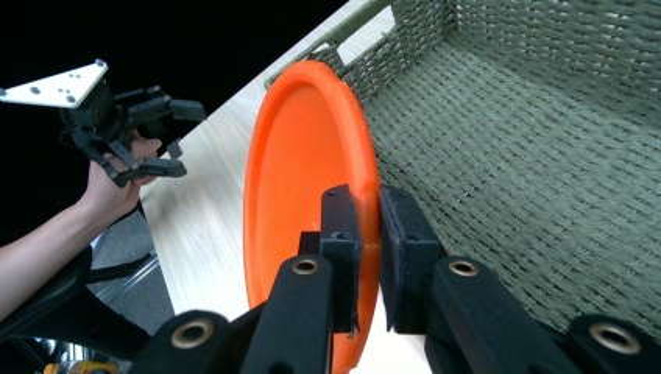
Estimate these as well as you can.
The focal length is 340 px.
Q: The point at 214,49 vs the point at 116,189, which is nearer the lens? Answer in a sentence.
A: Of the point at 214,49 and the point at 116,189, nearest the camera position is the point at 116,189.
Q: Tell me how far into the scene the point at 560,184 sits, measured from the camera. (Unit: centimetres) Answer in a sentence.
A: The photo places the point at 560,184 at a depth of 29.8 centimeters.
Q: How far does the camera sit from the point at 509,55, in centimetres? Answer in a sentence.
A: The depth of the point at 509,55 is 39.1 centimeters.
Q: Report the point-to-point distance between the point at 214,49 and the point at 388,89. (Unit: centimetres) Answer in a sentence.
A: The segment joining the point at 214,49 and the point at 388,89 has a length of 51.0 centimeters.
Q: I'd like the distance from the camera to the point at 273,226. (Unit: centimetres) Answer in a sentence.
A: The z-distance from the camera to the point at 273,226 is 23.4 centimeters.
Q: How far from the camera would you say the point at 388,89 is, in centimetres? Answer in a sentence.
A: From where the picture was taken, the point at 388,89 is about 44.0 centimeters away.
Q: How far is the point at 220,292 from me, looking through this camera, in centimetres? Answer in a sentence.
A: The distance from the camera to the point at 220,292 is 39.0 centimeters.
